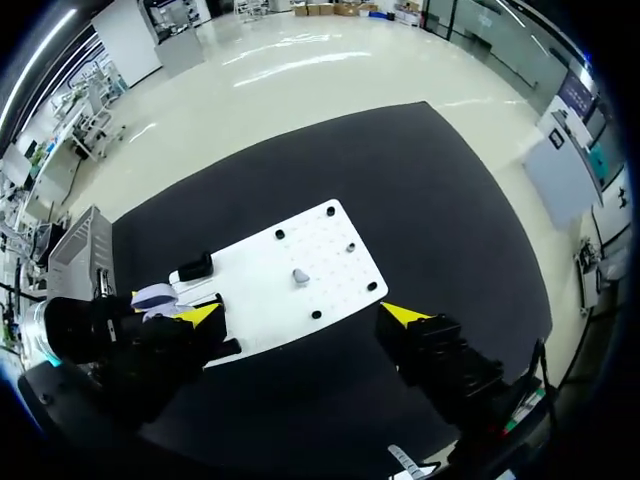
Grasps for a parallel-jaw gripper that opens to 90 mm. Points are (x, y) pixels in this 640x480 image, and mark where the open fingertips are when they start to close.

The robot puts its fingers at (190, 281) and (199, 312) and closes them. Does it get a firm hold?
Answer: No

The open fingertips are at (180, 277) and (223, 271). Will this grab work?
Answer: Yes

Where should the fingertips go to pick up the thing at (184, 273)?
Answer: [[196, 257], [205, 286]]

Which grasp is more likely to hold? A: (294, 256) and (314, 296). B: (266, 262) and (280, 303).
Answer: A

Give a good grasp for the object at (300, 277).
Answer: [[288, 281], [316, 272]]

